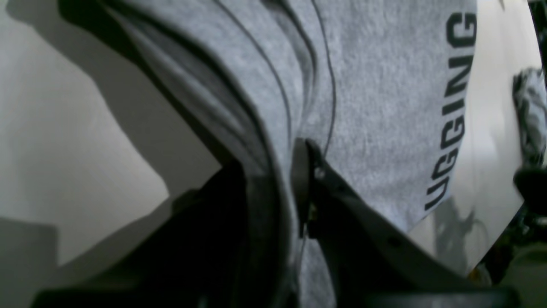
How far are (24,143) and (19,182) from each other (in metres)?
0.012

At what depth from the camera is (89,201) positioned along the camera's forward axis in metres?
0.076

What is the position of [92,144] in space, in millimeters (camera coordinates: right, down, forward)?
(-62, -4, 77)

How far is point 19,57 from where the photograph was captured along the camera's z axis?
66mm

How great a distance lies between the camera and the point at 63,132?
2.85 inches

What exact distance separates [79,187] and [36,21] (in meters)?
0.052

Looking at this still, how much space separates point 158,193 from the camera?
0.087 m

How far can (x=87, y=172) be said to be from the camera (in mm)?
76

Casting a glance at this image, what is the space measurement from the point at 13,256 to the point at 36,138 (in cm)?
3.6

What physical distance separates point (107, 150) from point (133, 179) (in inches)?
0.49

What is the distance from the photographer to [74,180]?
74 millimetres

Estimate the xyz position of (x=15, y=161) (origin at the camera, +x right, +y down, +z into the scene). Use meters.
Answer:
(-0.077, 0.002, 0.067)

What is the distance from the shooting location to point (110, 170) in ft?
0.259

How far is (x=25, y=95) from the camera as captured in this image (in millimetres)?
67

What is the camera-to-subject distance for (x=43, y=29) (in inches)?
2.72

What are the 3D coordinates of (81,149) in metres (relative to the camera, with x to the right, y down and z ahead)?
(-0.064, -0.002, 0.075)

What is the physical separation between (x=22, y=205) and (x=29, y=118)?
26 millimetres
